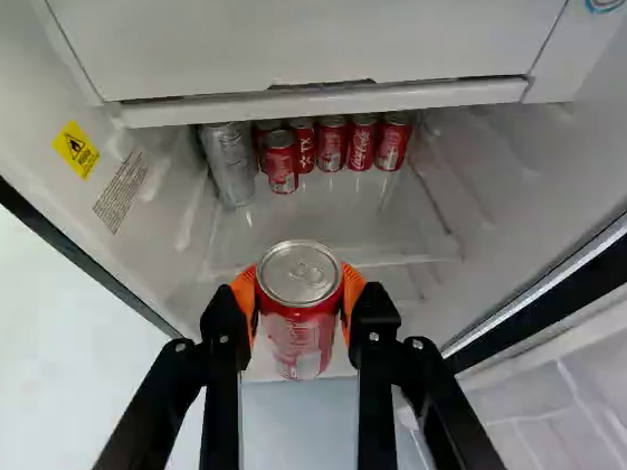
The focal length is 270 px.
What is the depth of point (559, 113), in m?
0.232
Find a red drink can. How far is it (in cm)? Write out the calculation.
Pixel: (281, 142)
Opposite edges: (281, 130), (281, 193)
Size in pixels = 193 - 130 = 63 px
Actual size ≈ 10.6 cm
Depth = focal length × actual size / size in pixels = 270 × 10.6 / 63 = 45.4 cm
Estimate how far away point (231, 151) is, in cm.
39.4
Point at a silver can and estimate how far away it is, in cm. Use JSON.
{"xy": [226, 140], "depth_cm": 37.7}
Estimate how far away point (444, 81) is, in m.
0.213
